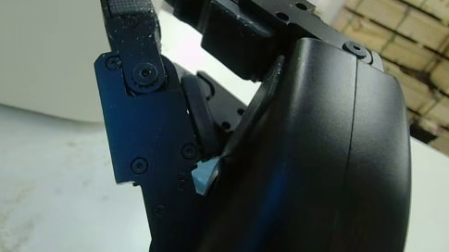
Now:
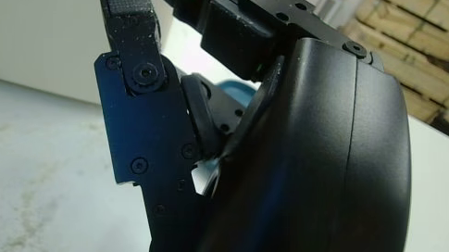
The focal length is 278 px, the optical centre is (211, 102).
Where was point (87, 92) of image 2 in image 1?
[67, 108]
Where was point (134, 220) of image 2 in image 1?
[114, 237]
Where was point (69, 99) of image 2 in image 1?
[47, 116]
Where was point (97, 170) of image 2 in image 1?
[76, 187]
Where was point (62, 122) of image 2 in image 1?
[39, 140]
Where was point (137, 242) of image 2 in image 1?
out of view
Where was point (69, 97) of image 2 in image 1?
[47, 115]
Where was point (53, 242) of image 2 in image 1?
out of view
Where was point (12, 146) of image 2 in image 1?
out of view
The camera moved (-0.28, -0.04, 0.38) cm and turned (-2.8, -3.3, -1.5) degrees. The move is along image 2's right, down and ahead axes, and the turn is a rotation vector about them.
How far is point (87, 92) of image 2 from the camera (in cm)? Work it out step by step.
In image 1: (67, 108)
Lens distortion: small
Without the rotation = (67, 108) rotated by (2.8, 3.3, 1.5) degrees = (87, 91)
Disparity in y = 91 - 92 = -1 px, too small to triangulate
Depth by eye ≈ 16.8 cm
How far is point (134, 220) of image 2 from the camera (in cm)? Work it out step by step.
In image 1: (114, 237)
Lens distortion: small
Without the rotation = (114, 237) rotated by (2.8, 3.3, 1.5) degrees = (130, 216)
Disparity in x = 130 - 134 = -4 px, too small to triangulate
Depth by eye ≈ 12.9 cm
